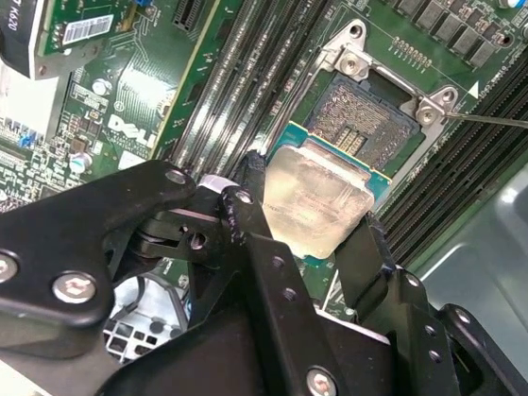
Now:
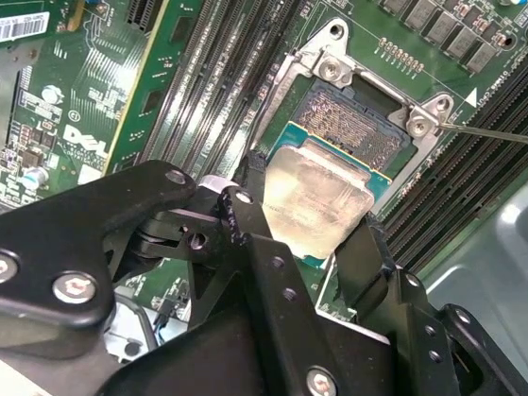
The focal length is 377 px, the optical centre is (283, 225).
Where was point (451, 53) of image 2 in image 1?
[456, 50]
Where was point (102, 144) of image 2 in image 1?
[142, 131]
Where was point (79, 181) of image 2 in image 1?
[120, 166]
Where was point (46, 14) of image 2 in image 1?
[111, 16]
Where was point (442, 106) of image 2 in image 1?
[448, 97]
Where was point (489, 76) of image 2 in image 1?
[490, 70]
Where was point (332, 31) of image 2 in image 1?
[352, 31]
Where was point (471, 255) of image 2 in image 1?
[474, 234]
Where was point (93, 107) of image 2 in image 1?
[137, 98]
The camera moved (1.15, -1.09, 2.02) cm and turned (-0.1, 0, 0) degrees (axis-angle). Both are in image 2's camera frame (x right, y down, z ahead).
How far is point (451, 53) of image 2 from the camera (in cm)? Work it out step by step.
In image 1: (456, 50)
Lens distortion: small
With the camera's turn undone = (456, 50) rotated by (0.1, 0, 0) degrees = (456, 49)
Shift in x = 456 - 451 = 5 px, too small to triangulate
Depth ~ 14.8 cm
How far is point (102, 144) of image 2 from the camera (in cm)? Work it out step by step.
In image 1: (142, 131)
Lens distortion: small
With the camera's turn undone = (142, 131) rotated by (0.1, 0, 0) degrees = (142, 130)
Shift in x = 142 - 102 = 40 px
Pixels from centre = 142 - 283 = -141 px
Depth = (focal length * move right - pixels from centre * move ahead) / shift = (377 * 1.15 - (-141) * 2.02) / 40 = (433.55 - (-284.82)) / 40 = 718.37 / 40 = 18.0 cm
